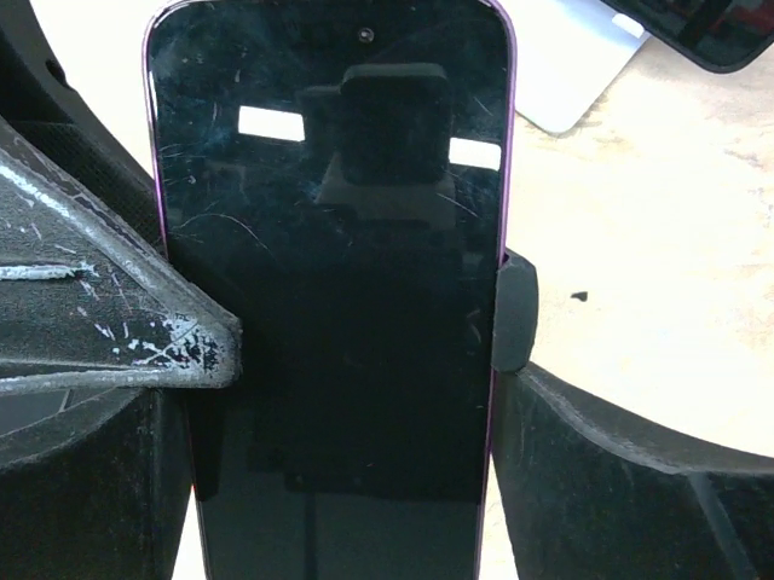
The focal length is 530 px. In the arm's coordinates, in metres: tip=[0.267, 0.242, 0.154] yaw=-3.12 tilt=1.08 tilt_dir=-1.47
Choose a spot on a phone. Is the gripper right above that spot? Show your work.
Phone: pixel (331, 103)
Going straight down, the gripper lands at: (345, 352)
Gap right in the picture ≈ 0.008 m, after correcting for the viewing angle (in raw pixels, the point is left of the landing spot)
Gap up in the picture ≈ 0.042 m
Picture right, in the arm's axes = (cos(yaw), sin(yaw)) = (cos(-3.12), sin(-3.12)) = (-1.000, -0.022)
Picture up, in the arm's axes = (-sin(yaw), cos(yaw)) = (0.022, -1.000)
Move = gap right × picture right + gap up × picture up = 0.008 × (-1.000, -0.022) + 0.042 × (0.022, -1.000) = (-0.007, -0.042) m
Target = tip + move = (0.267, 0.242) + (-0.007, -0.042) = (0.260, 0.200) m
Distance to move = √((-0.007)² + (-0.042)²) = 0.043 m
Lined up (within 0.02 m)? 0.043 ≥ 0.02, so no
